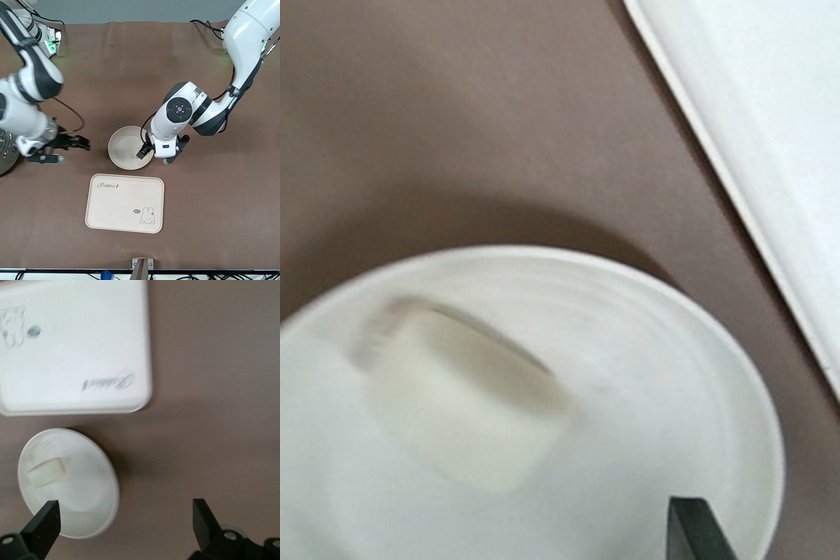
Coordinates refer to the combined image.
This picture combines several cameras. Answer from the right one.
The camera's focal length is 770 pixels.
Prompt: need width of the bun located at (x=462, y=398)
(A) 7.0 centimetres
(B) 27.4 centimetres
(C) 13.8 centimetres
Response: (A) 7.0 centimetres

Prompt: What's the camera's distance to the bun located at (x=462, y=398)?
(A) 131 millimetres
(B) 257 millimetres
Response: (B) 257 millimetres

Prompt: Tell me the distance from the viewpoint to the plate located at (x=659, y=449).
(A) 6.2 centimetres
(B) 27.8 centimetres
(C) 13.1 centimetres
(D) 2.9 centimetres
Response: (B) 27.8 centimetres

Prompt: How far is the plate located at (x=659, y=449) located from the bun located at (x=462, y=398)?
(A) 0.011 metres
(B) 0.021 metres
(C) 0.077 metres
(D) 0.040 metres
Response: (C) 0.077 metres

